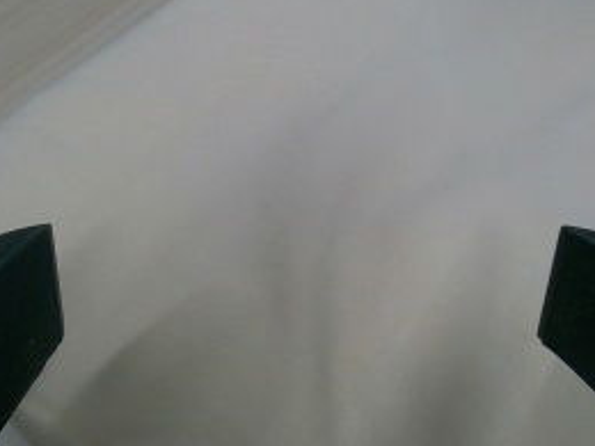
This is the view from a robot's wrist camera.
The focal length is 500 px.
- The cream cloth at pixel (344, 184): more than 29 cm from the lens or not? Write 1 for yes and 0 for no.
= 0
- The point at (447, 138): more than 30 cm from the lens or not? Write 1 for yes and 0 for no.
= 0
- The point at (90, 168): more than 8.3 cm from the lens or not? Write 1 for yes and 0 for no.
= 1
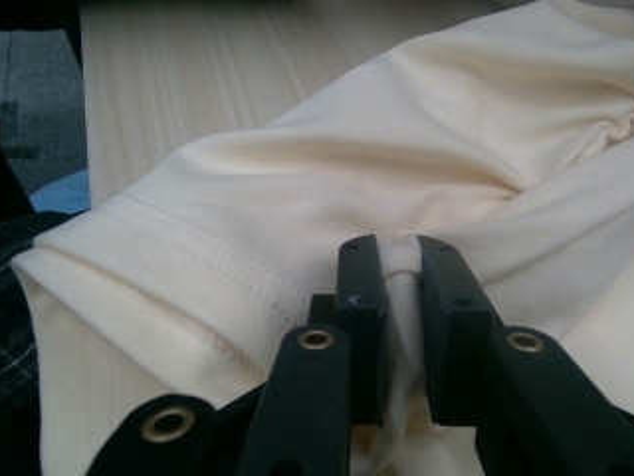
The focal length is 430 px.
- The point at (278, 88): more than 32 cm from the lens or not? Write 1 for yes and 0 for no.
= 0
- The stitched hem at pixel (191, 268): more than 20 cm from the lens or not? Write 1 for yes and 0 for no.
= 0
- The point at (290, 367): more than 4 cm from the lens or not? Write 1 for yes and 0 for no.
= 1
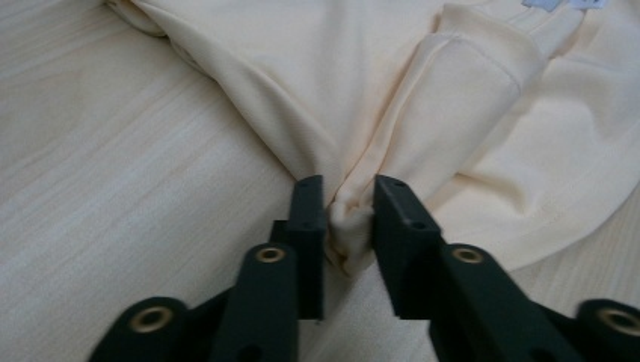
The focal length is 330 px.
- The shirt at pixel (421, 97): more than 7.8 cm from the lens or not? Write 1 for yes and 0 for no.
= 1
- The point at (148, 234): more than 7 cm from the lens or not? Write 1 for yes and 0 for no.
= 1
- The point at (290, 70): more than 30 cm from the lens or not? Write 1 for yes and 0 for no.
= 0
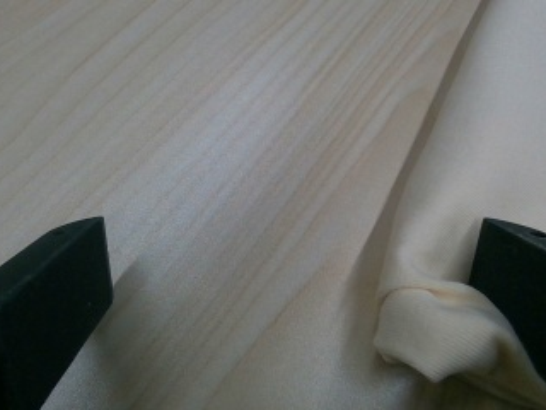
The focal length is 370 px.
- The cloth at pixel (441, 333): more than 10 cm from the lens or not? Write 1 for yes and 0 for no.
= 0
- The point at (79, 53): more than 10 cm from the lens or not? Write 1 for yes and 0 for no.
= 1
- The point at (255, 267): more than 6.2 cm from the lens or not? Write 1 for yes and 0 for no.
= 1
